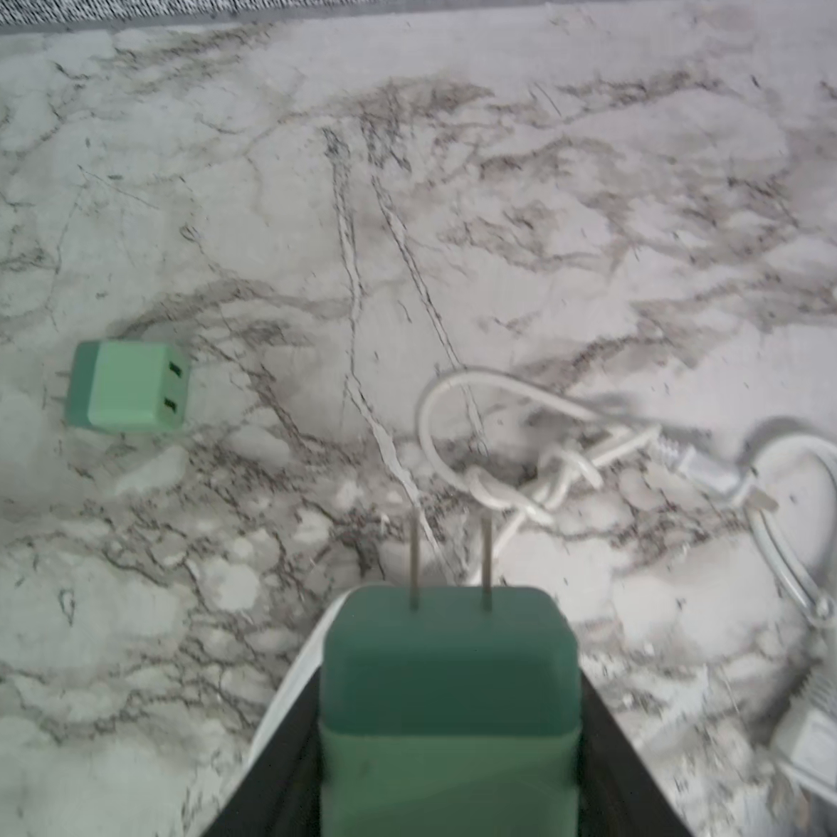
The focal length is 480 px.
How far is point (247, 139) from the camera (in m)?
0.278
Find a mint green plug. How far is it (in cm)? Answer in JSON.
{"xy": [127, 381], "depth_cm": 22.5}
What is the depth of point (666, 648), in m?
0.216
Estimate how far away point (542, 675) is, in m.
0.068
